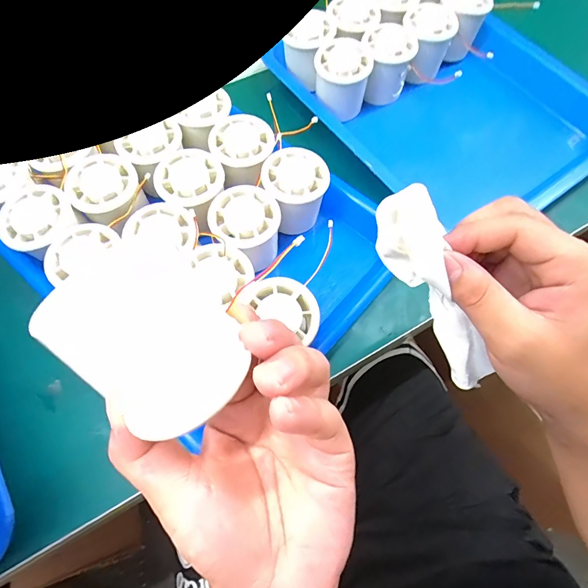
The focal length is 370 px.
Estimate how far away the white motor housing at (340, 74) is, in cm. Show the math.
Edge pixels: (343, 37), (343, 121)
Real size ≈ 8.7 cm
Apparent size = 121 - 37 = 84 px
Depth = focal length × real size / apparent size = 370 × 8.7 / 84 = 38.3 cm
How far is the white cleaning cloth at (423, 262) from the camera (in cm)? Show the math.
Edge pixels: (390, 195), (476, 387)
Real size ≈ 11.7 cm
Apparent size = √((476 - 390)² + (387 - 195)²) = 210 px
Depth = focal length × real size / apparent size = 370 × 11.7 / 210 = 20.6 cm
